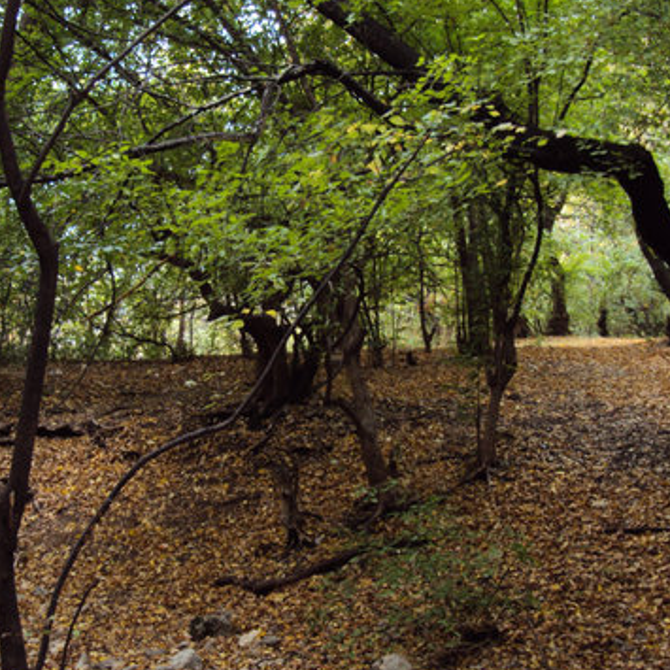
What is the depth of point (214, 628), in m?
5.957
